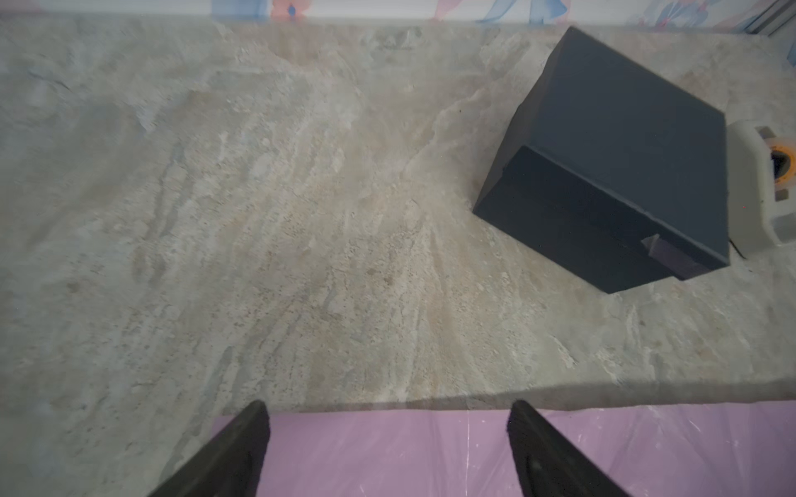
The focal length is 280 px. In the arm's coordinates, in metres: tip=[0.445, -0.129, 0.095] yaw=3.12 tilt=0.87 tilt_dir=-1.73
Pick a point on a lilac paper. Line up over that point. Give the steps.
Lilac paper: pixel (719, 449)
Going straight down, the gripper lands at: (367, 400)
Offset right in the picture ≈ 0.236 m
Offset up in the picture ≈ -0.031 m
Picture right, in the arm's axes = (cos(yaw), sin(yaw)) = (cos(3.12), sin(3.12)) = (-1.000, 0.022)
Picture up, in the arm's axes = (-sin(yaw), cos(yaw)) = (-0.022, -1.000)
Move = offset right * picture right + offset up * picture up = 0.236 * (-1.000, 0.022) + (-0.031) * (-0.022, -1.000) = (-0.235, 0.036) m
Goal = tip + move = (0.445, -0.129) + (-0.235, 0.036) = (0.210, -0.093) m
Distance to move = sqrt((-0.235)^2 + 0.036^2) = 0.238 m
Lined up before moving (within 0.02 m)? 0.238 >= 0.02, so no
